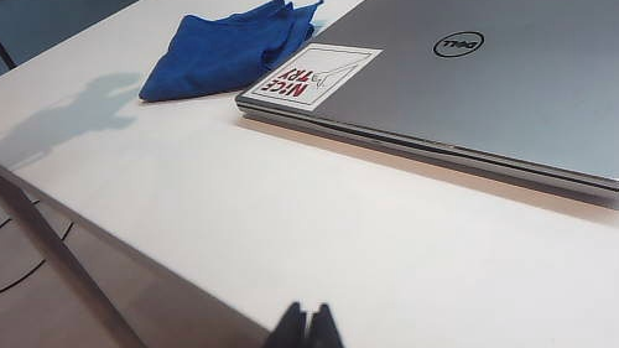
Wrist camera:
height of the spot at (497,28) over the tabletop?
~20 mm

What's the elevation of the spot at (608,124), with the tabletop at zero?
~17 mm

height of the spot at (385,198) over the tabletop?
~0 mm

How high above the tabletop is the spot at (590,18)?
~19 mm

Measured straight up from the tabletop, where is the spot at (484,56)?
~19 mm

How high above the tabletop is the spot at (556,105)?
~18 mm

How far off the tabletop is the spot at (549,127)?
~18 mm

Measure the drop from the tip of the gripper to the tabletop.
~140 mm

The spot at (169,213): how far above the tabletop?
~0 mm

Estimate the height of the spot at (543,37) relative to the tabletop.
~19 mm

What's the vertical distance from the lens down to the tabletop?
~215 mm

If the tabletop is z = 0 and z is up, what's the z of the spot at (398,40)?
~19 mm

